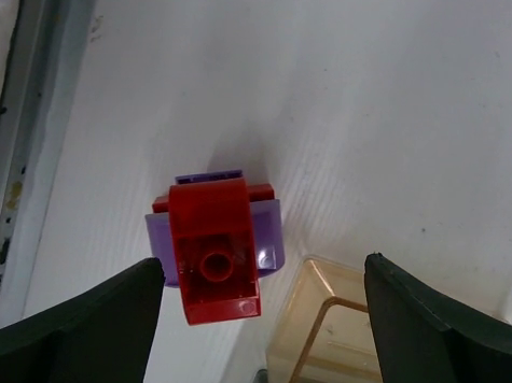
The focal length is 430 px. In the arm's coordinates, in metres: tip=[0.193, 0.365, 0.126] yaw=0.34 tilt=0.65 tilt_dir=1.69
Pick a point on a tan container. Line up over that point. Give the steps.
Tan container: pixel (324, 376)
Where the gripper would land: (255, 244)
Offset right in the picture ≈ 0.052 m
Offset up in the picture ≈ -0.117 m
Picture right, in the arm's axes = (cos(yaw), sin(yaw)) = (cos(0.34), sin(0.34)) = (0.943, 0.333)
Picture up, in the arm's axes = (-sin(yaw), cos(yaw)) = (-0.333, 0.943)
Move = offset right * picture right + offset up * picture up = 0.052 * (0.943, 0.333) + (-0.117) * (-0.333, 0.943) = (0.088, -0.093) m
Goal = tip + move = (0.193, 0.365) + (0.088, -0.093) = (0.281, 0.272) m
Distance to move = sqrt(0.088^2 + (-0.093)^2) = 0.128 m
Lined up before moving (within 0.02 m)? 0.128 >= 0.02, so no
